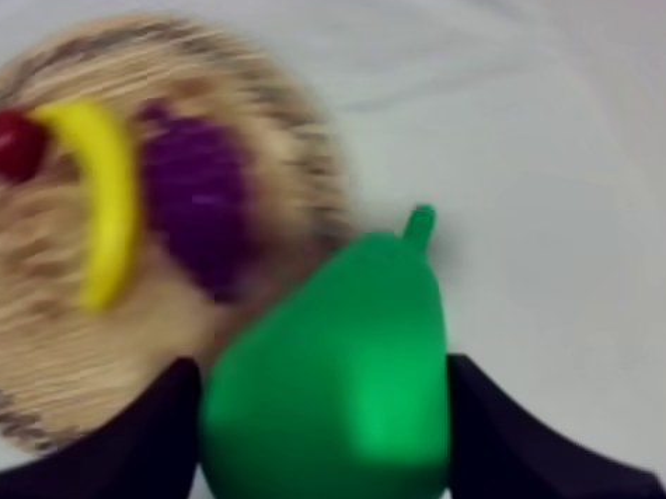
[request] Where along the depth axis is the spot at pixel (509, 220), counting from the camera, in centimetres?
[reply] 37.0
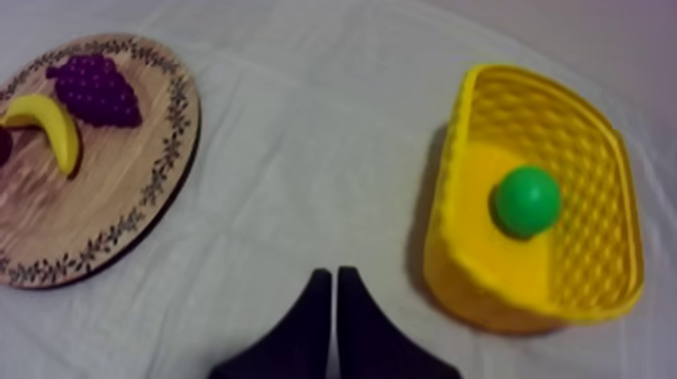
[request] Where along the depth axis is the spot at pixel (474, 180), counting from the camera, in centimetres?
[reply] 36.5
